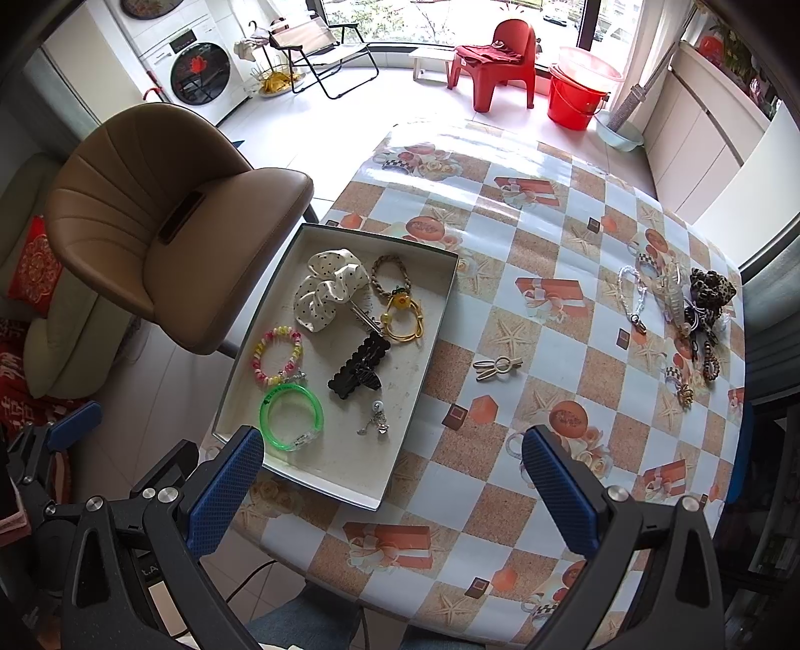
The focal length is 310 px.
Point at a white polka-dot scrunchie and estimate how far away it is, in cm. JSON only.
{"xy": [328, 293], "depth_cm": 31.4}
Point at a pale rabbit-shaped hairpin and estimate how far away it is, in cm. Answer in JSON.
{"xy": [498, 369], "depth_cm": 32.1}
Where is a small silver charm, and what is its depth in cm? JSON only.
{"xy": [375, 423], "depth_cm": 32.1}
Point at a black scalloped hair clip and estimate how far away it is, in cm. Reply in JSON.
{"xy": [358, 373], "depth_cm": 31.5}
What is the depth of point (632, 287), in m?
0.334
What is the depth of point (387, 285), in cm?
36.4
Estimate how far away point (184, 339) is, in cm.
52.7
